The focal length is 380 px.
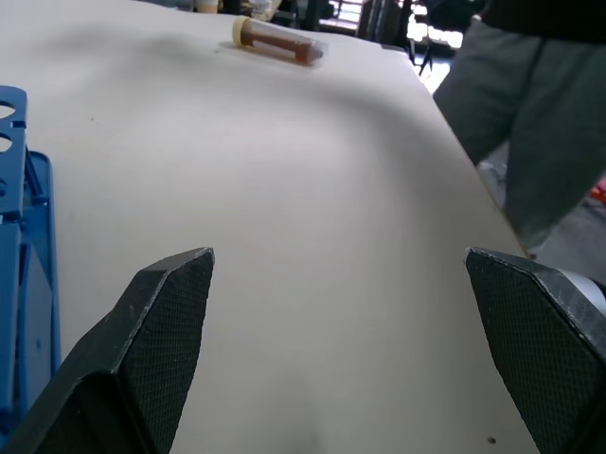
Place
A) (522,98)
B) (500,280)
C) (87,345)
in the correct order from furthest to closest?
(522,98), (500,280), (87,345)

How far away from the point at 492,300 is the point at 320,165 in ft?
0.612

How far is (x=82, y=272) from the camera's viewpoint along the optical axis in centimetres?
15.8

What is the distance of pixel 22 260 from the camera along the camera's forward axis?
112 millimetres

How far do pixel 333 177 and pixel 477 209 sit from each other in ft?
0.329

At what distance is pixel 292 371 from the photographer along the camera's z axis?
13.7 cm

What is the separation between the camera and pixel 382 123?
0.343 meters

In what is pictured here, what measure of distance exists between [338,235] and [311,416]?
3.90 inches

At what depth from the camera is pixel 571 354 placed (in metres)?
0.062

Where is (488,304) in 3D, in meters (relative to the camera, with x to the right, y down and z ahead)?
(0.045, 0.018, 0.089)

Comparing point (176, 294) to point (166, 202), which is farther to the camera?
point (166, 202)

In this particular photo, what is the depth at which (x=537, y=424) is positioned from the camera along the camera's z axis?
70 mm

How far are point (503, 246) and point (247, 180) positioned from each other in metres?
0.160

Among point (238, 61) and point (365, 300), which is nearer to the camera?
point (365, 300)

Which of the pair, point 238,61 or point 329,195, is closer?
point 329,195

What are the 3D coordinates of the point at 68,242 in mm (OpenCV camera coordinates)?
(-108, 6, 170)

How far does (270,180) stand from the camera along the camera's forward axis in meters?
0.235

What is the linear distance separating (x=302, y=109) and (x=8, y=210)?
0.262m

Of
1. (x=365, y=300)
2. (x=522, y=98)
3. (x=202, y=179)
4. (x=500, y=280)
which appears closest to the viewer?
(x=500, y=280)

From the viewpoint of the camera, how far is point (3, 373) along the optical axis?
0.075m

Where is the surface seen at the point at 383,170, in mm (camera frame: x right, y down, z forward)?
(58, -43, 271)

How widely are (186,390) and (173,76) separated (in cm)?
34.2

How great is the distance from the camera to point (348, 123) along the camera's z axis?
1.082ft
